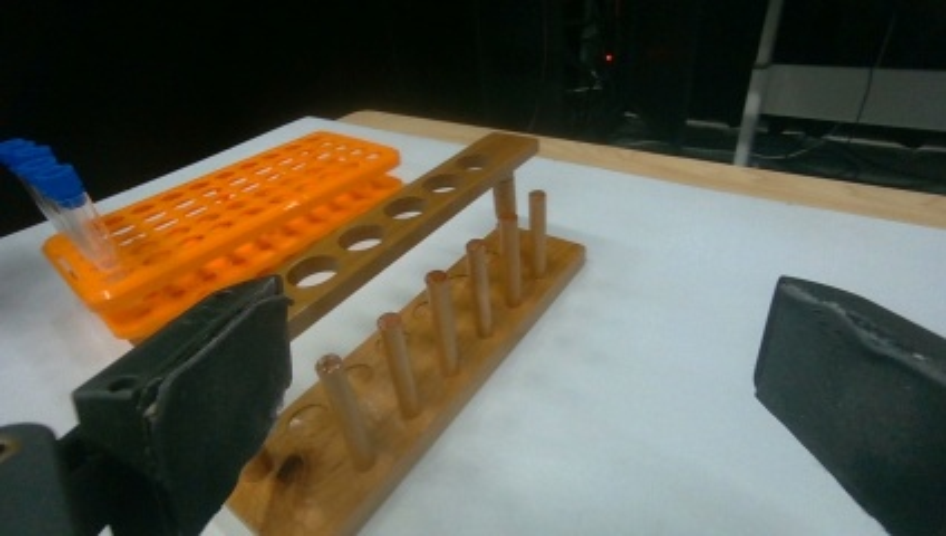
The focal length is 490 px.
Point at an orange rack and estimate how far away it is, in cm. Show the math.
Position in the image: (208, 235)
Edge pixels: (78, 294), (391, 169)
Apparent span = √((391 - 78)² + (294 - 169)²) = 337 px
Real span ≈ 22.5 cm
Depth = focal length × real span / apparent span = 490 × 22.5 / 337 = 32.7 cm
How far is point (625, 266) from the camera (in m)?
0.324
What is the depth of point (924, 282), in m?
0.278
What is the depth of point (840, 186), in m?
0.408
